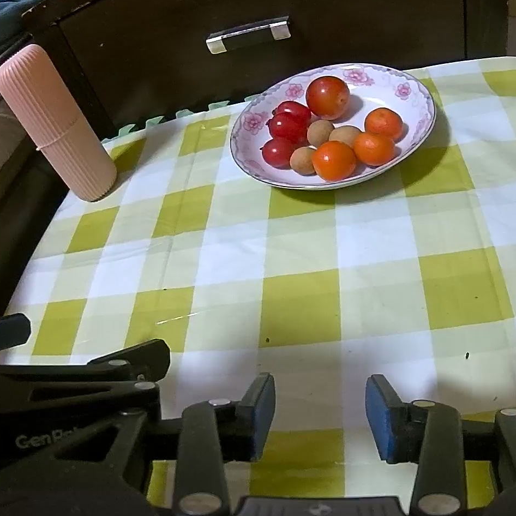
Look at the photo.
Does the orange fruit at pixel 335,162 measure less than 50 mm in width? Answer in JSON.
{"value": true}
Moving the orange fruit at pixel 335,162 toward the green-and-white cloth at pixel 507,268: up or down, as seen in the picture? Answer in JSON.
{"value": "down"}
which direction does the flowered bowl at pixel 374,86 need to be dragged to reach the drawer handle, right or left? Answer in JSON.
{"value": "left"}
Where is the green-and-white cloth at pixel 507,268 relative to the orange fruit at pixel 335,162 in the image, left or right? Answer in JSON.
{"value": "right"}
